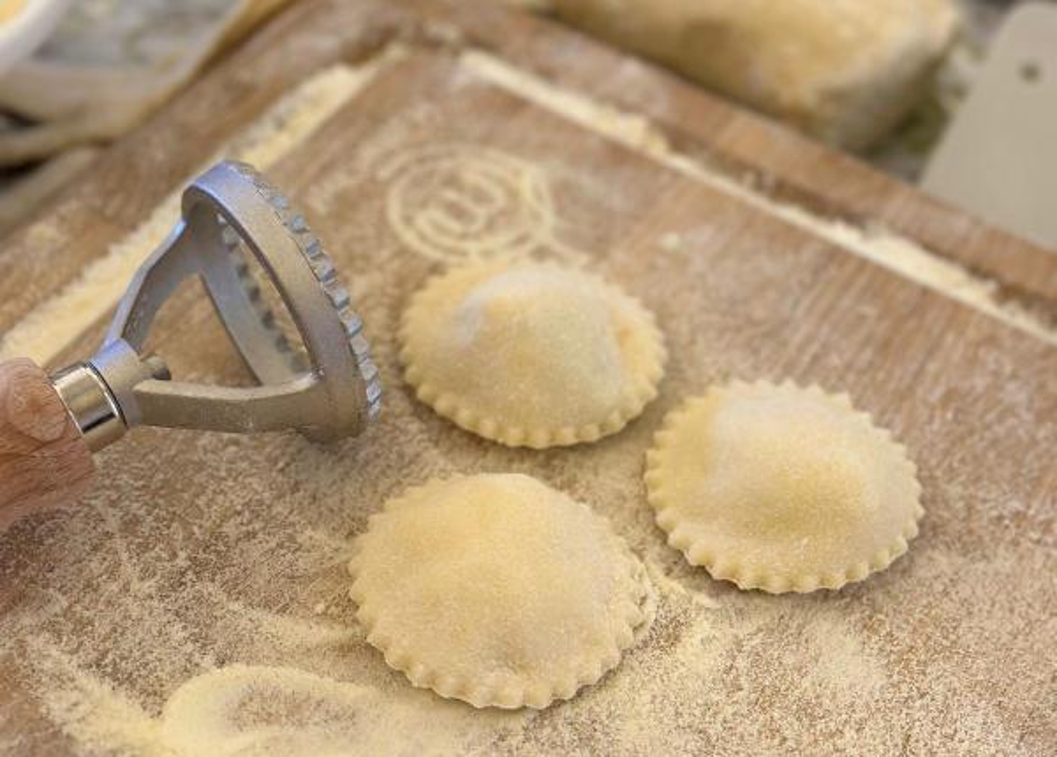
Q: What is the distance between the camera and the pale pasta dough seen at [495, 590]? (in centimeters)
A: Approximately 41.4 centimeters.
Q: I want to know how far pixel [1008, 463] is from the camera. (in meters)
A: The camera is 0.468 meters from pixel [1008, 463].
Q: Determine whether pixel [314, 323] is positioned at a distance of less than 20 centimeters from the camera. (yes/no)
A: no
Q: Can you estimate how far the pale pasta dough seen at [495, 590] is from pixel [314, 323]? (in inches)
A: My estimate is 2.7 inches.
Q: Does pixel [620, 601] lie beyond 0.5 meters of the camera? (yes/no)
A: no
